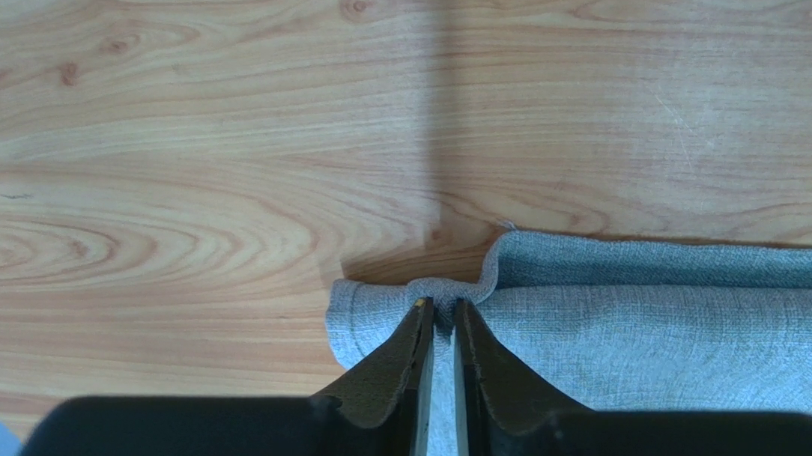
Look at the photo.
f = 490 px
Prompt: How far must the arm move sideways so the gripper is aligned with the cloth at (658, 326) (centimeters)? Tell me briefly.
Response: Something like 6.8 centimetres to the right.

